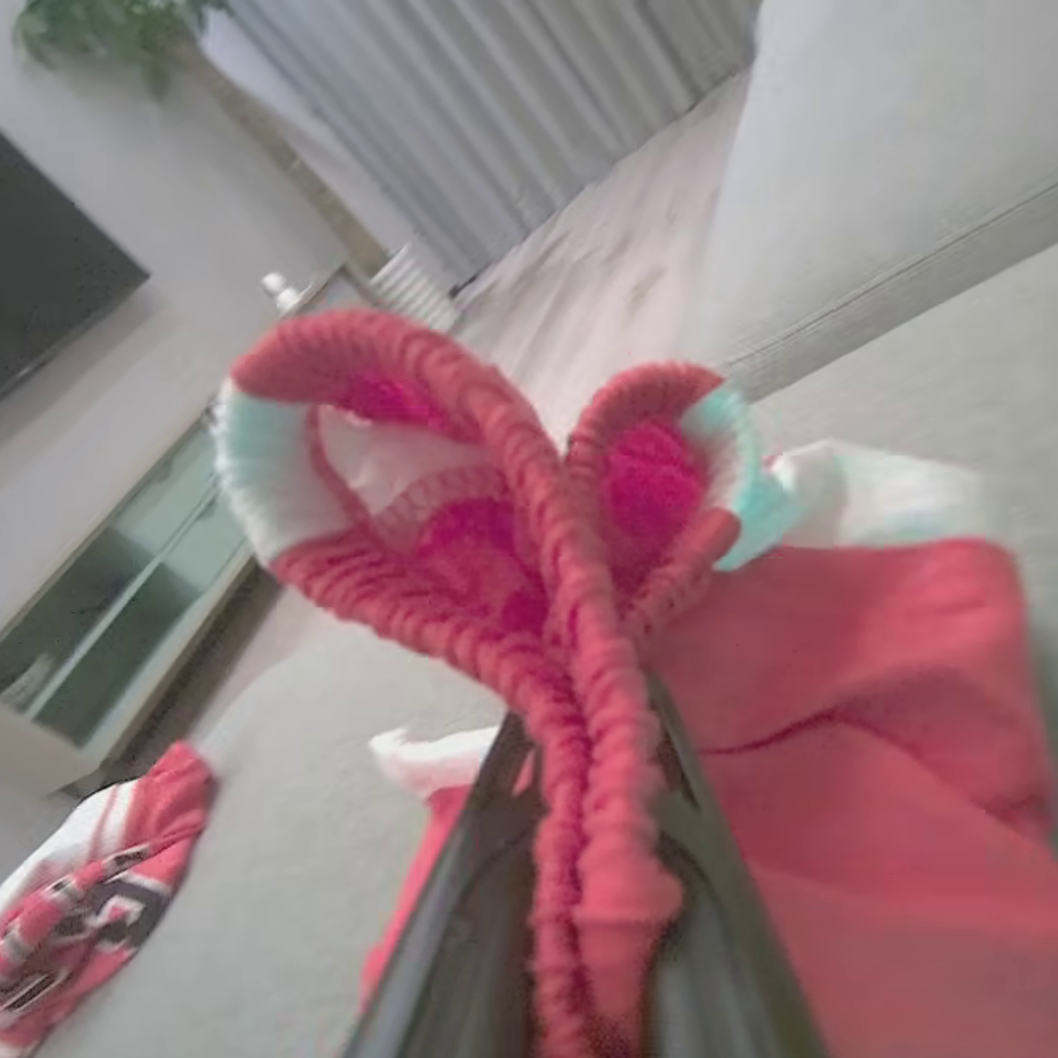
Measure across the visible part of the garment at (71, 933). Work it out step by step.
True size ≈ 7.7 cm
Endpoints: (13, 874), (112, 974)
Apparent size = √((112 − 13)² + (974 − 874)²) = 141 px
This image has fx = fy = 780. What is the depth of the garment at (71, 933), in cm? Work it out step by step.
Distance from the camera = focal length × true size ÷ apparent size = 780 × 7.7 ÷ 141 = 42.6 cm
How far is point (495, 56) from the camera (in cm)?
315.3
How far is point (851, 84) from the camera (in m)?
0.586
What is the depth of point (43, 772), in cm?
187.9
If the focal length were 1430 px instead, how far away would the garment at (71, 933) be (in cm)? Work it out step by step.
Distance from the camera = focal length × true size ÷ apparent size = 1430 × 7.7 ÷ 141 = 78.1 cm
